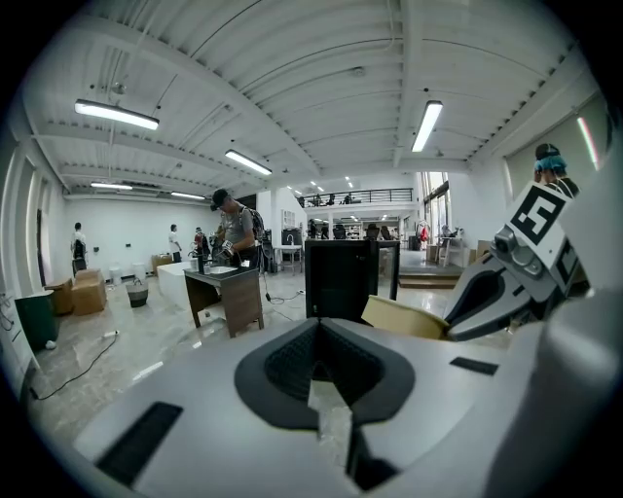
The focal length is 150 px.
**Question:** i need the depth for the mini fridge at pixel column 341, row 276
In cm, please. Use a full sentence.
**Answer:** The camera sees the mini fridge at pixel column 341, row 276 at a depth of 98 cm.

**Question:** How much more distant from the viewpoint is the spot at pixel column 274, row 187 than the person at pixel column 234, row 229 in cm? Use a full sentence.
**Answer:** Measured from the camera, the spot at pixel column 274, row 187 sits behind the person at pixel column 234, row 229 by 260 cm.

**Question:** Which would the camera see as farther away: the spot at pixel column 342, row 124 or the spot at pixel column 307, row 245? Use a full sentence.
**Answer:** In terms of distance to the camera, between the spot at pixel column 342, row 124 and the spot at pixel column 307, row 245 the larger belongs to the spot at pixel column 342, row 124.

**Question:** What's the z-distance of the spot at pixel column 239, row 187 from the camera in cm? Use a full sentence.
**Answer:** The spot at pixel column 239, row 187 has a depth from the camera of 449 cm.

**Question:** Okay, the spot at pixel column 414, row 131 versus the spot at pixel column 395, row 283: which one's closer to the camera? Use a full sentence.
**Answer:** Of the spot at pixel column 414, row 131 and the spot at pixel column 395, row 283, the camera is closer to the spot at pixel column 395, row 283.

